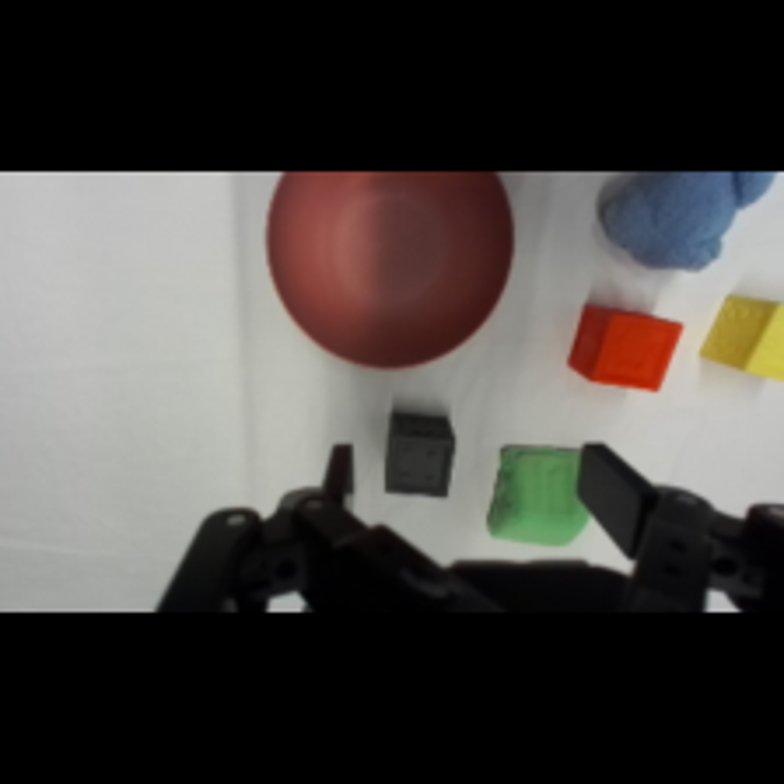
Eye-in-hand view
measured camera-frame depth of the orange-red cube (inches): 13.2
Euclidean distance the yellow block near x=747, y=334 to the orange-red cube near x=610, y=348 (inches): 4.4
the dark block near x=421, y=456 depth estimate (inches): 14.5
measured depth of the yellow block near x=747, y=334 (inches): 13.3
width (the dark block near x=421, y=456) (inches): 2.2
